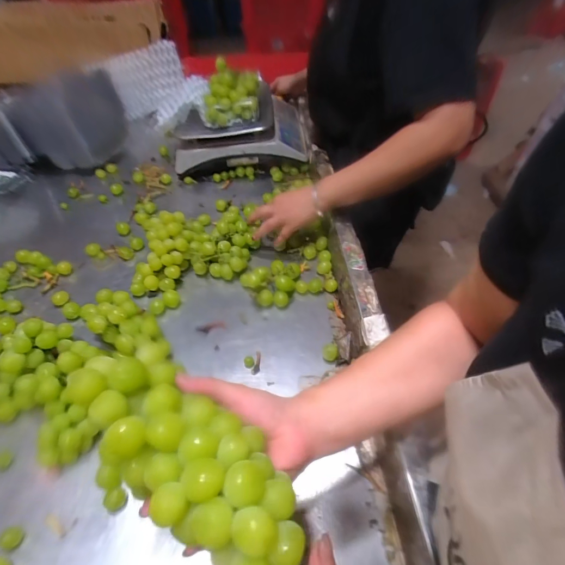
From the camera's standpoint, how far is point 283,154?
839 mm

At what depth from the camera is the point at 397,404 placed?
307mm

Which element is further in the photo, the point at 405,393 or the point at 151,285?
the point at 151,285

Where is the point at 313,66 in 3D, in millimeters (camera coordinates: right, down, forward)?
(56, -388, 633)

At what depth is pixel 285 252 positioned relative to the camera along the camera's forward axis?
2.271 feet

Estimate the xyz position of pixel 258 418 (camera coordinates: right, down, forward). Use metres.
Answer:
(-0.019, 0.111, 0.290)

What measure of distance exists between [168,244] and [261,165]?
377 millimetres

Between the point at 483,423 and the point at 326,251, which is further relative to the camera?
the point at 326,251

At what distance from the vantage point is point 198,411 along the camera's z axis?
0.257 meters

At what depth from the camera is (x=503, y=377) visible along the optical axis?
169 millimetres

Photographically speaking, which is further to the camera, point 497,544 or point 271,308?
point 271,308

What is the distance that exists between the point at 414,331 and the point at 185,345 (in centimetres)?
36.0

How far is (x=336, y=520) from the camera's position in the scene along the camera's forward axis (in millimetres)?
389

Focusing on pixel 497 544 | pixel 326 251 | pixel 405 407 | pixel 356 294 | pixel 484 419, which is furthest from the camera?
pixel 326 251

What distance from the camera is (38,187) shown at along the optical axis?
892 millimetres

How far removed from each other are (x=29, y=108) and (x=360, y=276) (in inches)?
41.95

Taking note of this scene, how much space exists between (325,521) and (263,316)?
304mm

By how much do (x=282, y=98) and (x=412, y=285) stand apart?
3.562 feet

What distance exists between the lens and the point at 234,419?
261mm

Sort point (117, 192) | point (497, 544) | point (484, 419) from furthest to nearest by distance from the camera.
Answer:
point (117, 192)
point (484, 419)
point (497, 544)

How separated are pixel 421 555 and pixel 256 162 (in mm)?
788

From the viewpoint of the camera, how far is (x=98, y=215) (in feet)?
2.565

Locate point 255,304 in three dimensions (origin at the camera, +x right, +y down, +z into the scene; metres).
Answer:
(-0.046, 0.038, 0.604)
